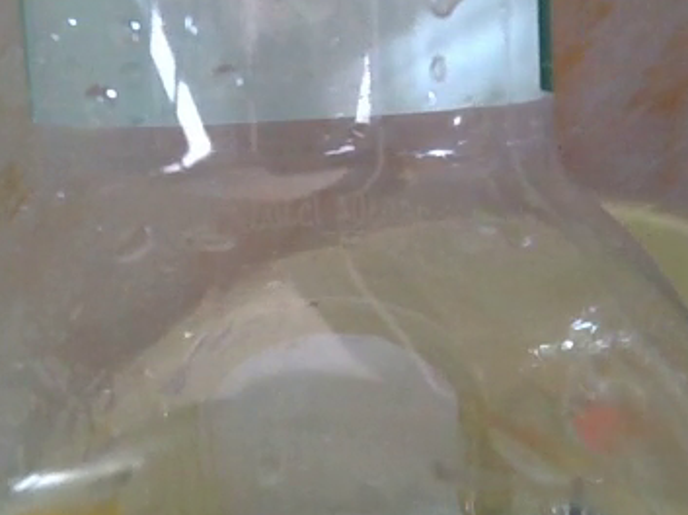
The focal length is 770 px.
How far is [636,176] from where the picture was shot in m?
0.40

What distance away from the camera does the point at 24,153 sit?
0.21m

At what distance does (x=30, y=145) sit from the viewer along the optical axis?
8.44 inches

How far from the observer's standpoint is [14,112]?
0.674 ft

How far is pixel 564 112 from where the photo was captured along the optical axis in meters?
0.33

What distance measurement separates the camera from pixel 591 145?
35.8cm
